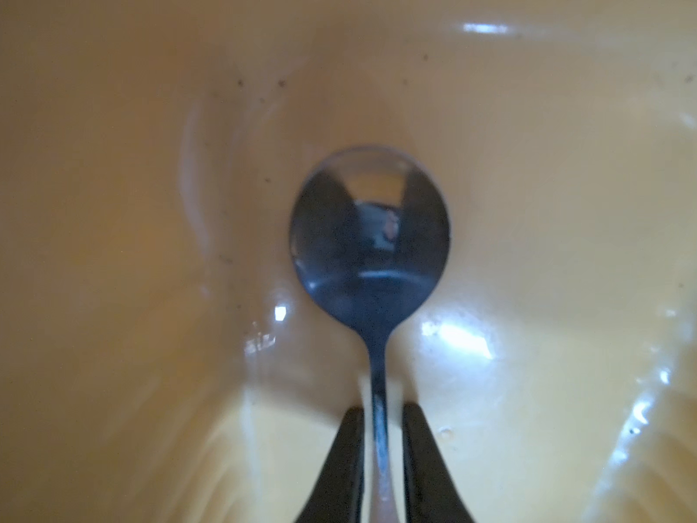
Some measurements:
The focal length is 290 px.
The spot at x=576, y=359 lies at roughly 8.2 cm from the camera.
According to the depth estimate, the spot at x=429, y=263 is 6.9 cm from the camera.
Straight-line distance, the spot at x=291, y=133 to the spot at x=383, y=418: 7.8 cm.
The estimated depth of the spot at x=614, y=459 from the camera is 9.6 cm.
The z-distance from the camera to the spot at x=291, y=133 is 6.1 cm.
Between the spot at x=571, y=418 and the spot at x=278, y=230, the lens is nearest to the spot at x=278, y=230.
